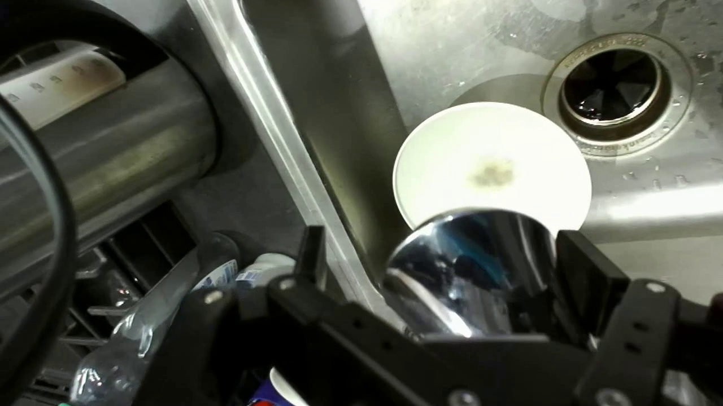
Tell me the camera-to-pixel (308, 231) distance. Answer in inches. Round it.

6 inches.

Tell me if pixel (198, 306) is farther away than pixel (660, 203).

No.

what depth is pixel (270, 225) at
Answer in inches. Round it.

17 inches.

